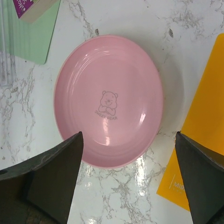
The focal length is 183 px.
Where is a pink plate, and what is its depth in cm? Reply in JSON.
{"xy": [109, 100], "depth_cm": 30.5}
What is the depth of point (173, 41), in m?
0.261
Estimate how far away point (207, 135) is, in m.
0.245
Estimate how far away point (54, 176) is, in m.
0.094
